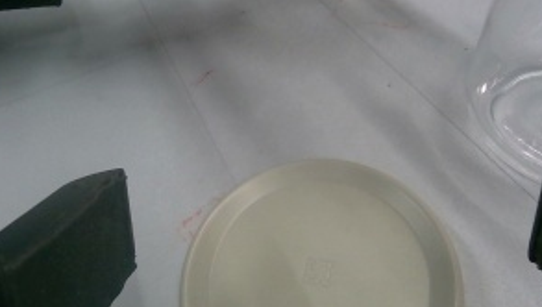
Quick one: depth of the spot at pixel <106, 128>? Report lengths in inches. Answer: 7.6 inches
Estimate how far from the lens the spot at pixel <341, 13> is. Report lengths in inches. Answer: 8.8 inches
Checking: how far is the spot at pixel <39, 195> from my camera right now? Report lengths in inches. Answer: 6.8 inches
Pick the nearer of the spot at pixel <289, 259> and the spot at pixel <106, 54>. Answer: the spot at pixel <289, 259>
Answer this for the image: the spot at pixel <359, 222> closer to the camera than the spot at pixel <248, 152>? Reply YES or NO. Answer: YES
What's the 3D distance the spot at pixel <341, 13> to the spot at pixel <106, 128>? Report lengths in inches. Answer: 5.4 inches
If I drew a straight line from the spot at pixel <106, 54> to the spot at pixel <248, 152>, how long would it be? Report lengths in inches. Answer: 4.5 inches
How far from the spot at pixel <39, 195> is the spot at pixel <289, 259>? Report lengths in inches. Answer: 4.6 inches
